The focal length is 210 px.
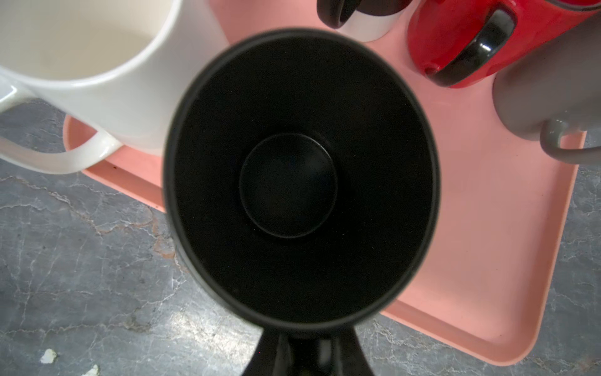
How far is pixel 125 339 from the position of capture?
0.148 meters

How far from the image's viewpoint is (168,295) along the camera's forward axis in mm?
153

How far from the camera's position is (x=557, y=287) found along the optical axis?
19.0cm

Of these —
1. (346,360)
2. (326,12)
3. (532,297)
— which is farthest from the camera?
(532,297)

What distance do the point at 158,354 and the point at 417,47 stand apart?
0.966ft

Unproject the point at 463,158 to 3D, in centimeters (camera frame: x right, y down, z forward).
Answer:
(13.6, -1.8, 18.7)

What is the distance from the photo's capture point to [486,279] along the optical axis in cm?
17.9

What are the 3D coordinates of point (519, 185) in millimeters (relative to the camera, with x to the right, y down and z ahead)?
(190, 5, 191)

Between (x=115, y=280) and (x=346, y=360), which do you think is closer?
(x=346, y=360)

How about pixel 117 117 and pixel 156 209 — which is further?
pixel 156 209

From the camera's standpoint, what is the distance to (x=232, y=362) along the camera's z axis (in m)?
0.154

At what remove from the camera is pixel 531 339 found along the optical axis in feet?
0.546

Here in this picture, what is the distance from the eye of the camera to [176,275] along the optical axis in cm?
15.5

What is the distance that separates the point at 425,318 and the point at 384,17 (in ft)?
0.719

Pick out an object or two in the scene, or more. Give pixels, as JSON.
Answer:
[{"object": "black mug", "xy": [292, 182]}]

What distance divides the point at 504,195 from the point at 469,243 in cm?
5.3

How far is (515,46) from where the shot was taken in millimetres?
133

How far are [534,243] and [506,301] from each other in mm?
54
